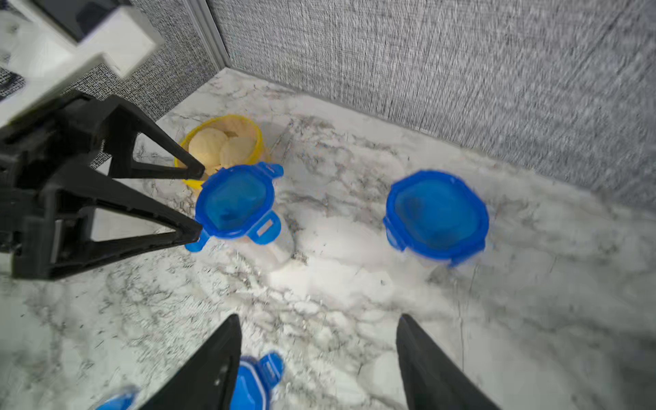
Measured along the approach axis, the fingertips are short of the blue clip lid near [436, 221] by 12.3 cm.
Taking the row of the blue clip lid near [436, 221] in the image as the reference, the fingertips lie below it.
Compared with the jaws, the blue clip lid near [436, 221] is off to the right.
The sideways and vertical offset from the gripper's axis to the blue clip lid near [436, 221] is 10.8 cm right and 2.6 cm down.
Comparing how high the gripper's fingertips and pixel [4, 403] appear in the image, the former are higher.
